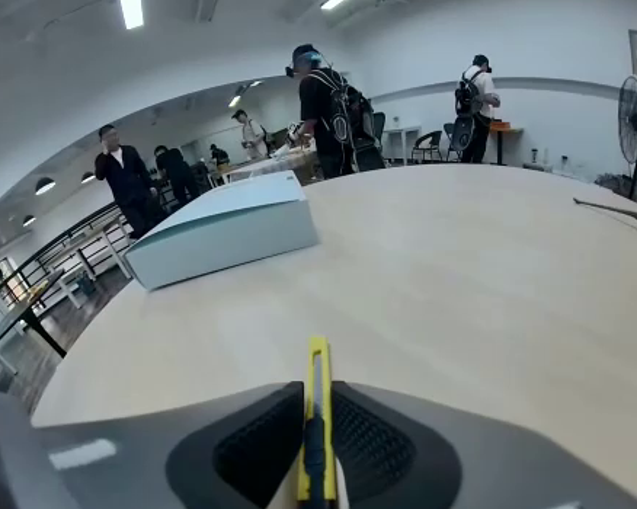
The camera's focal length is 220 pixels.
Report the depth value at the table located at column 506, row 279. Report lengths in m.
0.144 m from the camera.

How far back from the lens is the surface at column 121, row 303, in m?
Depth: 0.245 m.

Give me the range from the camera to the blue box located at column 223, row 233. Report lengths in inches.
The depth is 9.5 in.

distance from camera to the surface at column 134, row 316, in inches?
The camera is 8.3 in from the surface at column 134, row 316.

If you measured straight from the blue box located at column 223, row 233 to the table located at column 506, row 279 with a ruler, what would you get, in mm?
Looks like 282 mm.

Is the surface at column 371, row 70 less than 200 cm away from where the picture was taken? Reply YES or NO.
NO

